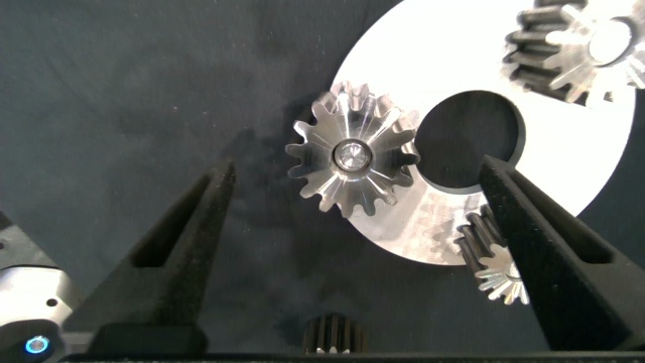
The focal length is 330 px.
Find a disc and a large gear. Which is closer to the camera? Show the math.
Disc: pixel (579, 151), depth ≈ 14.9 cm
Large gear: pixel (351, 154), depth ≈ 11.8 cm
Depths: 11.8 < 14.9
Closer to the camera: large gear
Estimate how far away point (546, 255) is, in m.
0.085
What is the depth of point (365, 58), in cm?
13.7
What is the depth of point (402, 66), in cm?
13.7
